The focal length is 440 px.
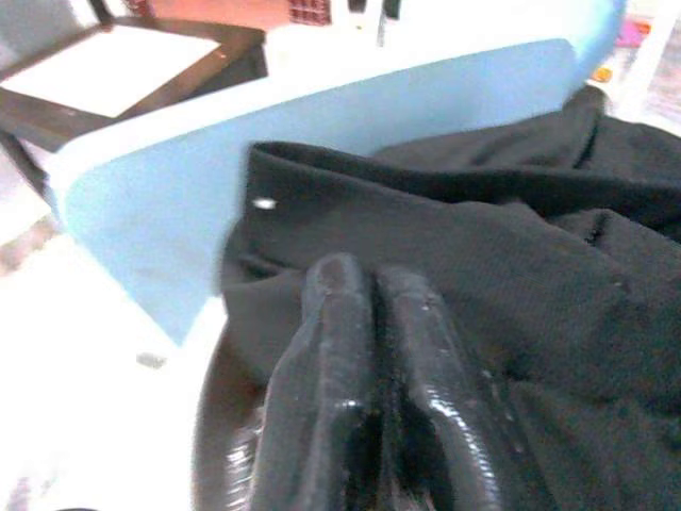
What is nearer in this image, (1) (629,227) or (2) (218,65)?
(1) (629,227)

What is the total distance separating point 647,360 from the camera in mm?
92

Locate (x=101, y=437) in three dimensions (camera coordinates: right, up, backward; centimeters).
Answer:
(-42.8, -32.1, -76.0)

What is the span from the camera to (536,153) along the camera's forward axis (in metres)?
0.241

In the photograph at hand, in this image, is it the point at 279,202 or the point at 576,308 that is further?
the point at 279,202

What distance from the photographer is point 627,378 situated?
9.1 centimetres

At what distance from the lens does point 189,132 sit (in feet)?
0.781

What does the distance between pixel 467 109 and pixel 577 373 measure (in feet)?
0.782

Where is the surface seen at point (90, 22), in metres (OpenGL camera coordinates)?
(-0.520, 0.477, -0.887)

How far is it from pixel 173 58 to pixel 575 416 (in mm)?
873

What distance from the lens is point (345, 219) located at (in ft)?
0.395

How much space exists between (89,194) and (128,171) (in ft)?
0.079

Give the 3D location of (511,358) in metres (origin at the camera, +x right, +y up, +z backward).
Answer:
(0.037, -0.023, -0.096)

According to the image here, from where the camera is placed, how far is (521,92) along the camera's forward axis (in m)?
0.303

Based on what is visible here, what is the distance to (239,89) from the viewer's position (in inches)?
9.64

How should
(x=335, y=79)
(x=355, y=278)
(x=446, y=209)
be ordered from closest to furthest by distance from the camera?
(x=355, y=278), (x=446, y=209), (x=335, y=79)

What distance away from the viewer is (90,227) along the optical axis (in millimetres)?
249

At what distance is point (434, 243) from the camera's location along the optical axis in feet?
0.353

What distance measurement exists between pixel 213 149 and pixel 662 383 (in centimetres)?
22.9

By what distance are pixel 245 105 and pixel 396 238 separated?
0.548 feet

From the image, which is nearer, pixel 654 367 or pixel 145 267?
pixel 654 367

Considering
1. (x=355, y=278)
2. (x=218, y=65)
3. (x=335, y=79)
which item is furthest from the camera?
(x=218, y=65)

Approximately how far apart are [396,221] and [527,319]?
0.040 metres
